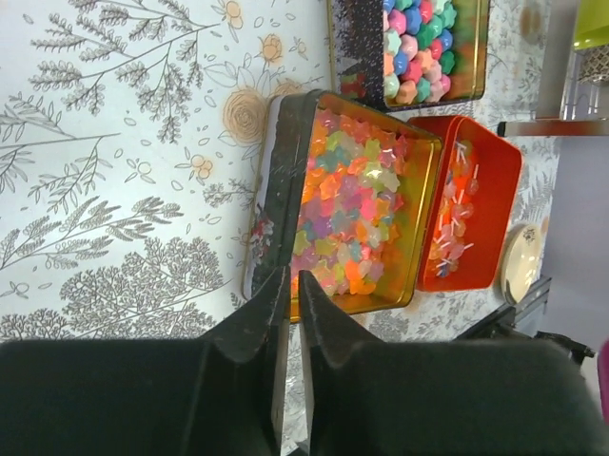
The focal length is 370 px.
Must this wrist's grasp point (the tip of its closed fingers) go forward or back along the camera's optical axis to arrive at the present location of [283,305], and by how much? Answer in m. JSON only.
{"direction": "back", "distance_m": 0.041}

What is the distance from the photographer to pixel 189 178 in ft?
0.850

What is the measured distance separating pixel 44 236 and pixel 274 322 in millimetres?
183

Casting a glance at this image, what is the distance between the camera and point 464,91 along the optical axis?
0.402 meters

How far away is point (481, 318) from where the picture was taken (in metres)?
0.645

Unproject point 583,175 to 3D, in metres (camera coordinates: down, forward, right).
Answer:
(-0.114, 0.746, 0.581)

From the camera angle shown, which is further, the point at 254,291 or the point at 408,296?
the point at 408,296

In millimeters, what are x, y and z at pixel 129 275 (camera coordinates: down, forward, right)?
(29, 246, -111)

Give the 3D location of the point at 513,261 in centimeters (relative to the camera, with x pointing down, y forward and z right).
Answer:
(5.5, 66.8, 39.1)

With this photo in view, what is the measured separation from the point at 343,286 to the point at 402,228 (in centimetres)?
8.7

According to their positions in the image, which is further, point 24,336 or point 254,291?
point 254,291

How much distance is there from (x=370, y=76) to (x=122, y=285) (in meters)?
0.238

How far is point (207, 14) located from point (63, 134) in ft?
0.397

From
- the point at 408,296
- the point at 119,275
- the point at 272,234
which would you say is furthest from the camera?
the point at 408,296

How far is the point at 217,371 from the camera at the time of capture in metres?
0.042

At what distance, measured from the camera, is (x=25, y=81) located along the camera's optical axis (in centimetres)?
19.2

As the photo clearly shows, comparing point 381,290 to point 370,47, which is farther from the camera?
point 381,290

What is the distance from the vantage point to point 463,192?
1.664 feet

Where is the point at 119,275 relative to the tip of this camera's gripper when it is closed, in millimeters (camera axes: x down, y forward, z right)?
(10, 92, -114)

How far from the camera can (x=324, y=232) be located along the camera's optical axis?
333 mm

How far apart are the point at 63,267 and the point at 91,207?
3.9cm

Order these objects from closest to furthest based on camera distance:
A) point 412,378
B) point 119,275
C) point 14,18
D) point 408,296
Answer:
point 412,378 < point 14,18 < point 119,275 < point 408,296

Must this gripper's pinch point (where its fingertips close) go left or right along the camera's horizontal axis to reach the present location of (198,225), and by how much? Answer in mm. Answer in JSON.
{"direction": "left", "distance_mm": 70}

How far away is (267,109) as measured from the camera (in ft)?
0.943

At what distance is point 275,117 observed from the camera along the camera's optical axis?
279 millimetres

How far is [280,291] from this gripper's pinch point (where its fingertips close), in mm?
35

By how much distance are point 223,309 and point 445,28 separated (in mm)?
365
